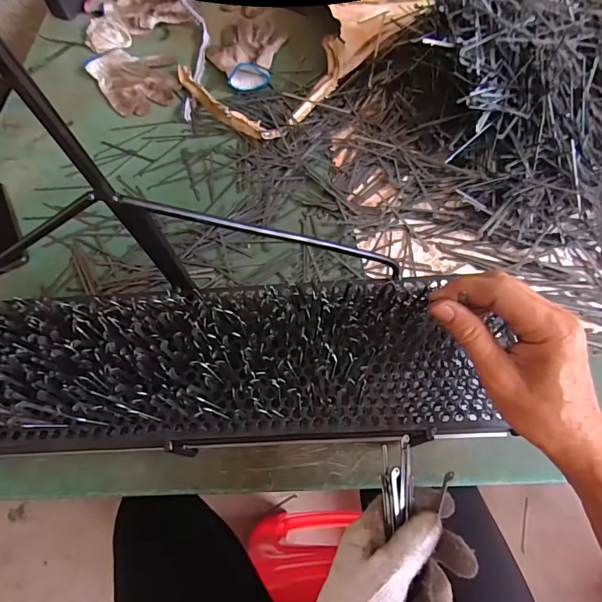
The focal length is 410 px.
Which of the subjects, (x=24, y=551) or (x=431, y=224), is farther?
(x=24, y=551)

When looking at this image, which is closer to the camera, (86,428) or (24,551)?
(86,428)

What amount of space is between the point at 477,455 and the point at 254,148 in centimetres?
51.0

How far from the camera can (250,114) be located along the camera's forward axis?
26.25 inches

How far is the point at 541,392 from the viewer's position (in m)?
0.233

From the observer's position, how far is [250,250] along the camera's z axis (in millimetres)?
537

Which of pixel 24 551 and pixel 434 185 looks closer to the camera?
pixel 434 185

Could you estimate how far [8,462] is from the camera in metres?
0.419

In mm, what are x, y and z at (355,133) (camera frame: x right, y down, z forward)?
(82, -256, 619)

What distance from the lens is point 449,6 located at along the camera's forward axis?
0.540m

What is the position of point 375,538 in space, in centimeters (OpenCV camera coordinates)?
(5.4, 17.2, 29.5)

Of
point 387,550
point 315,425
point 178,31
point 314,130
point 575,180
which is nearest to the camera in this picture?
point 387,550

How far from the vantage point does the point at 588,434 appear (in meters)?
0.234

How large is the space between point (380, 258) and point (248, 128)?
365 mm

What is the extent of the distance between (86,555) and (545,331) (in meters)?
1.082

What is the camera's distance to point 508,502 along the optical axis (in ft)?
2.953

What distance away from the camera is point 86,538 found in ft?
3.033

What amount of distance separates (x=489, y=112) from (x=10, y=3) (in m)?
1.166

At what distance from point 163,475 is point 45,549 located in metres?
0.778

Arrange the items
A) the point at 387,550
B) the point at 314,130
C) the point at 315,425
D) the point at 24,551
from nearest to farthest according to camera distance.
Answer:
the point at 387,550 < the point at 315,425 < the point at 314,130 < the point at 24,551

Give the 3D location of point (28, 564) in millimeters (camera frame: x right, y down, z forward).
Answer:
(-611, 591, 910)

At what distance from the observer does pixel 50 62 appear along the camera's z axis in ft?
2.482

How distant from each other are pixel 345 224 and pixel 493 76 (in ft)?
0.891
